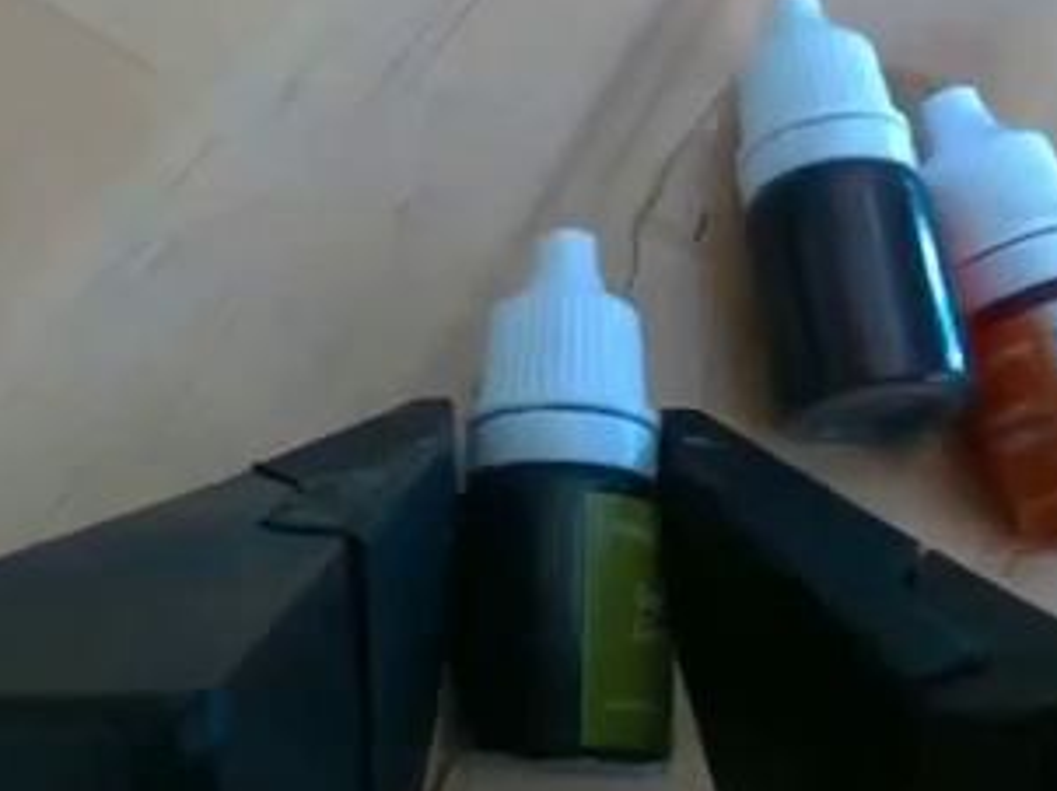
### Is the green bottle at (568, 607) under 30 millimetres across?
yes

### Going by the photo, to move the brown bottle at (855, 257) to where the white cap at (561, 341) is, would you go right or left?
left

### The green bottle at (568, 607) doesn't move. Which direction in the frame, up or down, does the brown bottle at (855, 257) have to travel to reach it?
down

### In the displayed image, does the green bottle at (568, 607) lie down or up relative to the white cap at (561, 341)?
down

### If the robot picked up the green bottle at (568, 607), which horizontal direction would it need to carry it to reach the brown bottle at (855, 257)?
right

